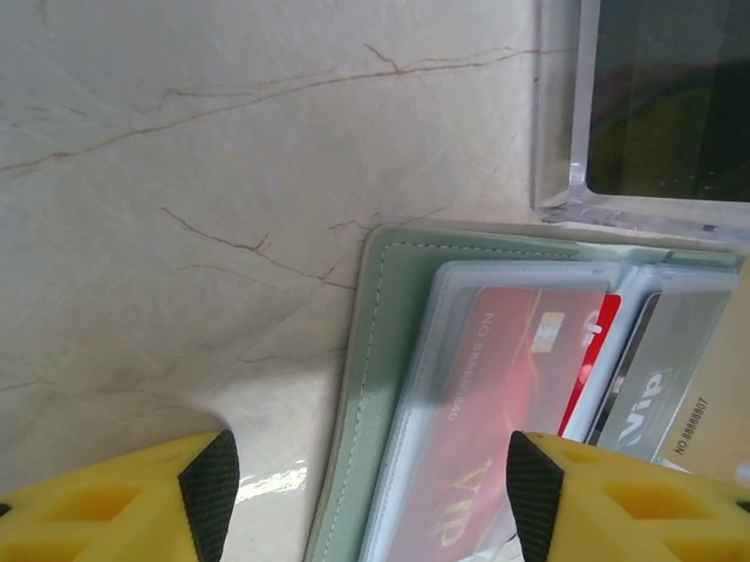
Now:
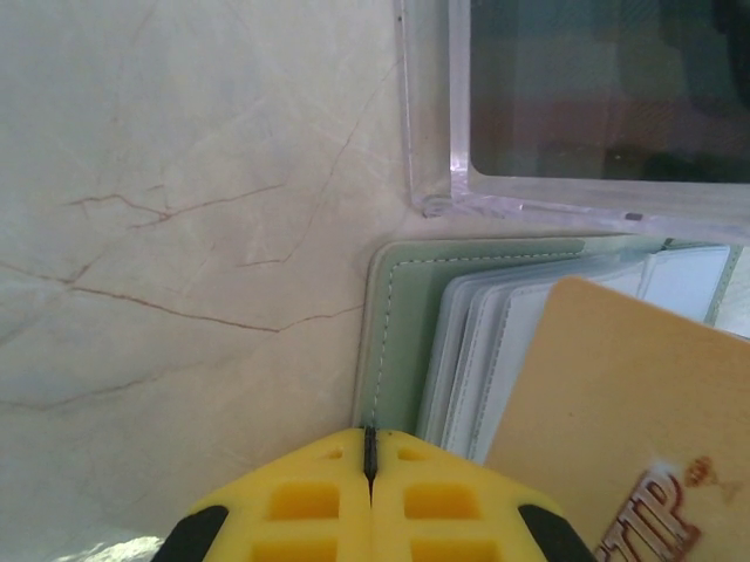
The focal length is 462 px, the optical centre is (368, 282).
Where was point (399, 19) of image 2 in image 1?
[535, 80]
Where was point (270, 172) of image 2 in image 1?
[442, 198]
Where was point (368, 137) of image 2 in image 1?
[508, 167]
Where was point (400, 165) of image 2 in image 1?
[528, 185]
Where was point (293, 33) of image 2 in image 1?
[465, 102]
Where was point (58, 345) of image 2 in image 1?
[312, 319]
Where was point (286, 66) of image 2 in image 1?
[459, 124]
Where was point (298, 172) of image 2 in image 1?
[460, 197]
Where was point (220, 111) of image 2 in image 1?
[417, 160]
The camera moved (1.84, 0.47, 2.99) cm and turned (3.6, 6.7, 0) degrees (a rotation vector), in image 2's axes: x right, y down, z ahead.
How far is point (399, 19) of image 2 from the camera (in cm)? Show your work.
Match in image 1: (535, 80)
Lens distortion: small
Without the rotation = (535, 80) rotated by (-3.6, -6.7, 0) degrees = (473, 120)
Disparity in y = 120 - 19 = 101 px
Pixels from centre = 120 - 282 = -162 px
Depth = (focal length * move down - pixels from centre * move ahead) / disparity = (462 * 0.47 - (-162) * 2.99) / 101 = (217.14 - (-484.38)) / 101 = 701.52 / 101 = 6.9 cm
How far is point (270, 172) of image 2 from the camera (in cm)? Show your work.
Match in image 1: (442, 198)
Lens distortion: small
Without the rotation = (442, 198) rotated by (-3.6, -6.7, 0) degrees = (387, 229)
Disparity in x = 387 - 270 = 117 px
Pixels from centre = 387 - 368 = 19 px
Depth = (focal length * move right - pixels from centre * move ahead) / disparity = (462 * 1.84 - 19 * 2.99) / 117 = (850.08 - 56.81) / 117 = 793.27 / 117 = 6.8 cm
